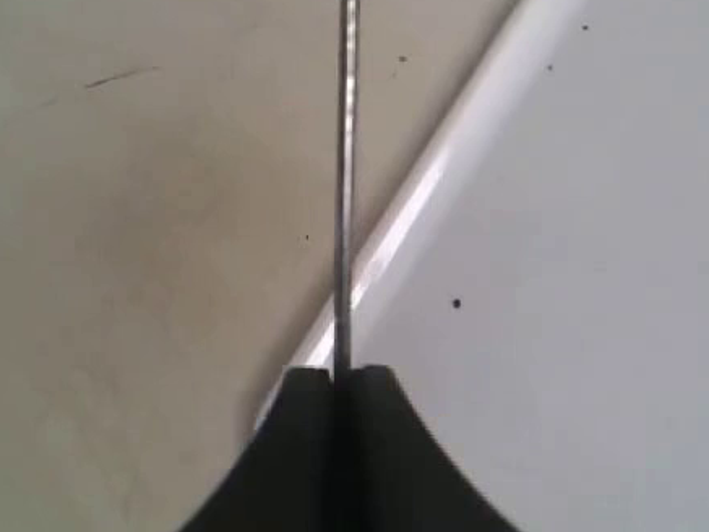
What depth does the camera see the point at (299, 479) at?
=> 8.7 centimeters
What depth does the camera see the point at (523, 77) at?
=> 30.4 centimeters
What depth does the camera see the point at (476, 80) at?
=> 31.0 centimeters
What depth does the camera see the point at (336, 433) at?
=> 10.6 centimeters
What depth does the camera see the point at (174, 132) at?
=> 41.7 centimeters
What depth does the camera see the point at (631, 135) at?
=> 27.4 centimeters
